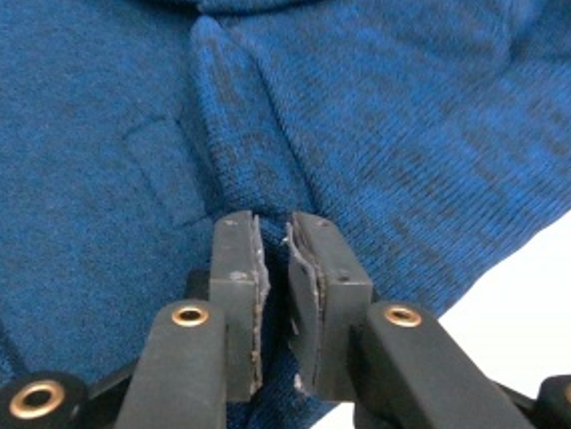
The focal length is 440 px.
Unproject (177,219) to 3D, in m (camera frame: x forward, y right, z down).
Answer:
(0.103, -0.026, 0.001)

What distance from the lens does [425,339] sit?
6.7 centimetres

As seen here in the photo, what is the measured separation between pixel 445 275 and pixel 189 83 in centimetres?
8.8

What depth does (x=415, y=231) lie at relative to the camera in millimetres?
112

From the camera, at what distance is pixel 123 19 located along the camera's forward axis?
137 mm

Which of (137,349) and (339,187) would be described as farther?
(339,187)

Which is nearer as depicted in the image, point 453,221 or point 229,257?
point 229,257

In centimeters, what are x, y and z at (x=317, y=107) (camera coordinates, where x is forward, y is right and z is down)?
(13.3, 0.9, -3.2)

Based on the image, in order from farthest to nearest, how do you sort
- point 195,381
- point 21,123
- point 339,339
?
point 21,123 → point 339,339 → point 195,381

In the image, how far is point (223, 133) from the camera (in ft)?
0.371

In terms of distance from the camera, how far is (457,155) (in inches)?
5.24

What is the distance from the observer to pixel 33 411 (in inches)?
2.02

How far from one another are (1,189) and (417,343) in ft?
0.310

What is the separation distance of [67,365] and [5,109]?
2.79 inches

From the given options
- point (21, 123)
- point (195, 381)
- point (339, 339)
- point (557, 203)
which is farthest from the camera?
point (557, 203)

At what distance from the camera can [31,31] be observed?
0.125m

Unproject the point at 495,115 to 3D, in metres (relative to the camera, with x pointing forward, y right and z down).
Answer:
(0.148, 0.066, -0.032)

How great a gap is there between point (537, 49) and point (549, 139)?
46mm

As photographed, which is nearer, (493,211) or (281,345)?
(281,345)

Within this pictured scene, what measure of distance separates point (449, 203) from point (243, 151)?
0.184 feet

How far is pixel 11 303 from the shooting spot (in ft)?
0.280

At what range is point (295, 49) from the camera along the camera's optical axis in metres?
0.146

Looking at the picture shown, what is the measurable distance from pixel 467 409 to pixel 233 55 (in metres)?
0.110
